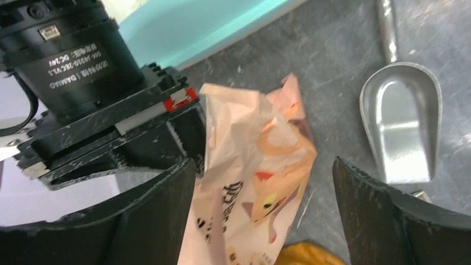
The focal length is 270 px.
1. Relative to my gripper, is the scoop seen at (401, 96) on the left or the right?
right
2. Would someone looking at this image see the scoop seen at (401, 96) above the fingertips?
Yes.
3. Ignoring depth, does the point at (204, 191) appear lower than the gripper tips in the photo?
Yes.
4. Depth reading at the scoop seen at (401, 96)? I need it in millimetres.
326mm.
